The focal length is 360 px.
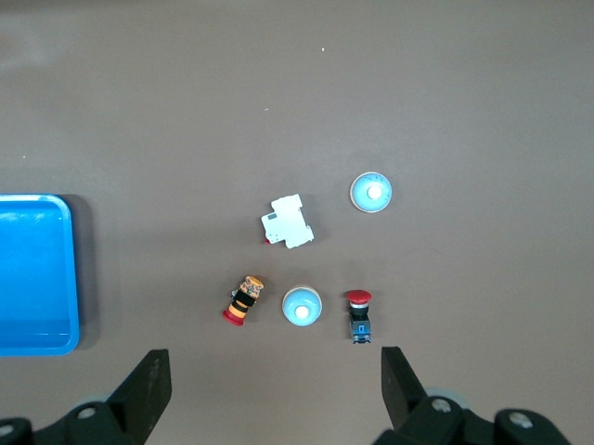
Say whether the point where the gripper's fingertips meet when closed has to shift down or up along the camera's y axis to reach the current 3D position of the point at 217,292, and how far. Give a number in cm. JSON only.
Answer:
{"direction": "down", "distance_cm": 5.4}

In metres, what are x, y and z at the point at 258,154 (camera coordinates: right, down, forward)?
(-0.065, -0.111, 0.575)

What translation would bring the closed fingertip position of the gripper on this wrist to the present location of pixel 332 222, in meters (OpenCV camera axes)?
(0.065, -0.063, 0.419)

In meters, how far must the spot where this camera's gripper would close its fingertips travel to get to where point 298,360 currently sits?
0.473

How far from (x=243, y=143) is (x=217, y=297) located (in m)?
0.256

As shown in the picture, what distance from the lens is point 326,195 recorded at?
579 mm

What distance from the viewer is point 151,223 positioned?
588 millimetres

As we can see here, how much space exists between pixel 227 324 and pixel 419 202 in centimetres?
37.4

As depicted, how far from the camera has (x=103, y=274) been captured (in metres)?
0.597

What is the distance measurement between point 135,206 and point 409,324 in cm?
49.3

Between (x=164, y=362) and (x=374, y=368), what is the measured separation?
0.529 meters

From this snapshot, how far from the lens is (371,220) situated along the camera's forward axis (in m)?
0.581

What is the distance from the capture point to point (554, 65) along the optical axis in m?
0.551

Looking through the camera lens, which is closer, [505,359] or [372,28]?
[372,28]

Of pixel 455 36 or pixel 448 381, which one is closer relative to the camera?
pixel 455 36

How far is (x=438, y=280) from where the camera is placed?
1.926 ft

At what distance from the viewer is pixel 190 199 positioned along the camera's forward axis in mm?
583

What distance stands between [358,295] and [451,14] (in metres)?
0.459

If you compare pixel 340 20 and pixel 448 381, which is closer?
pixel 340 20

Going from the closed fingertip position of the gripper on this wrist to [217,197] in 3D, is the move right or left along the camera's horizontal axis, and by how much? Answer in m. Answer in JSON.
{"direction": "left", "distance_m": 0.121}

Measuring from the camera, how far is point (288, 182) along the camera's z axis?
0.578m

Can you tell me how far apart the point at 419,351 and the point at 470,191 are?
0.278 meters

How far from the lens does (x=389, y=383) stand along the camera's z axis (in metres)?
0.135

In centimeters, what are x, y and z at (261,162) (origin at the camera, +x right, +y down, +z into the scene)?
(-6.1, -9.8, 57.6)

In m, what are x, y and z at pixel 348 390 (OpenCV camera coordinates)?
(0.084, 0.284, 0.608)
